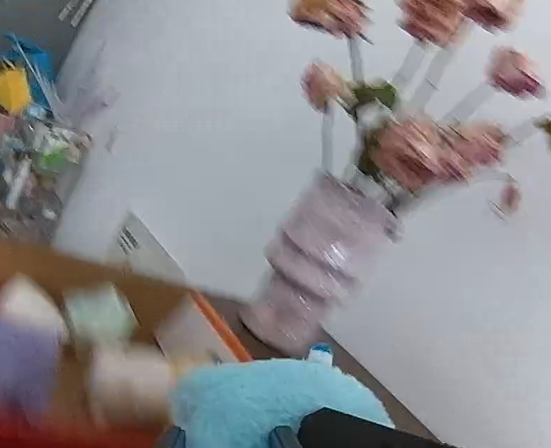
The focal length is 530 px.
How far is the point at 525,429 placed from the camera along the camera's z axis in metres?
0.632

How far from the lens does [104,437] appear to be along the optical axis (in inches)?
9.81

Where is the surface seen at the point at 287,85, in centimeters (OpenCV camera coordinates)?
(3.1, -33.7, 125.3)

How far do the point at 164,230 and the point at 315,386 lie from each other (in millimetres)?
1328

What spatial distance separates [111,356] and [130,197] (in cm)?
133.3

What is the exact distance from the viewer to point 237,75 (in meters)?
1.415

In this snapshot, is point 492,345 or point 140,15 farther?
point 140,15

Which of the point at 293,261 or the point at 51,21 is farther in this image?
the point at 51,21

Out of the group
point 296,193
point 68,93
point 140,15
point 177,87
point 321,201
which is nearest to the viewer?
point 321,201

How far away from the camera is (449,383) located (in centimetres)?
74.2

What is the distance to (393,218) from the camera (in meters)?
0.693

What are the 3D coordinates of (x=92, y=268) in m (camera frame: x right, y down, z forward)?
(-0.164, 0.038, 0.456)

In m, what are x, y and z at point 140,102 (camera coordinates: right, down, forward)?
(-0.468, -0.442, 1.814)

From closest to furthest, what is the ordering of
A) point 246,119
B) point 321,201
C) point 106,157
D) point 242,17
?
1. point 321,201
2. point 246,119
3. point 242,17
4. point 106,157

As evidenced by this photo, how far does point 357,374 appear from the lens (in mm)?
791

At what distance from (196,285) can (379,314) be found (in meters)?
0.547

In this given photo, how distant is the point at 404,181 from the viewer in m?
0.537

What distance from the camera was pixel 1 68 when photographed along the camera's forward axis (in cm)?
244.2

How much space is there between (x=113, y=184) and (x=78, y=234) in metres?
0.258

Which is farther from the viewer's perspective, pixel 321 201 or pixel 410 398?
pixel 410 398

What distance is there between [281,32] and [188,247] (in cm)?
61.7

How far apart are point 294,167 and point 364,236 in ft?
1.624

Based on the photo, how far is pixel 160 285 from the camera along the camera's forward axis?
50.2 cm
